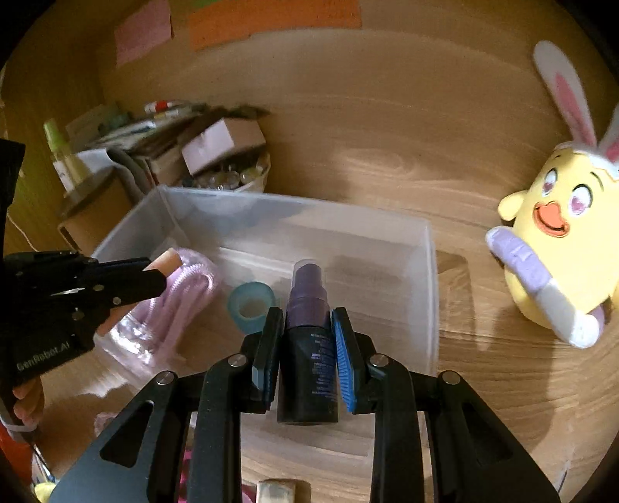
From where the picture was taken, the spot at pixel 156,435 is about 0.04 metres away.
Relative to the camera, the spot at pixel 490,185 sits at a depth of 0.21 metres.
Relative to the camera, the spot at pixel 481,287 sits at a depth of 0.19 metres.
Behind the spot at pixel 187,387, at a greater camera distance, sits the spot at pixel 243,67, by 0.14 metres.
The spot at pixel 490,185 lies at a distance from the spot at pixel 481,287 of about 0.12 metres.
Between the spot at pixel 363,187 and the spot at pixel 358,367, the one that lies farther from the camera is the spot at pixel 363,187.
